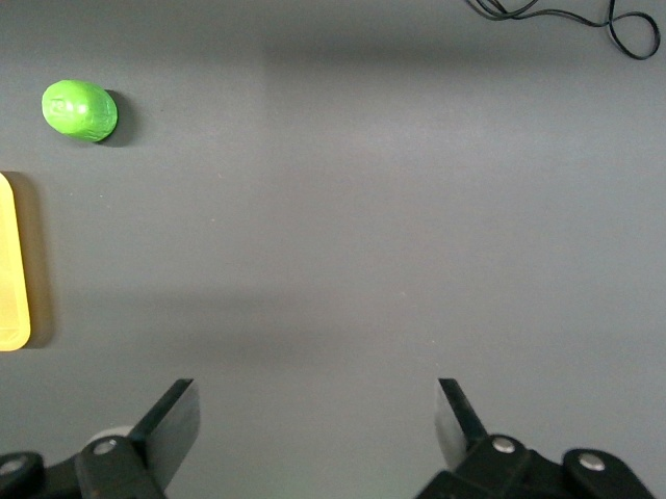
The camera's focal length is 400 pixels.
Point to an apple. (78, 109)
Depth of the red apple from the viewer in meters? not in this picture
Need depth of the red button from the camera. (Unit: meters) can't see any red button
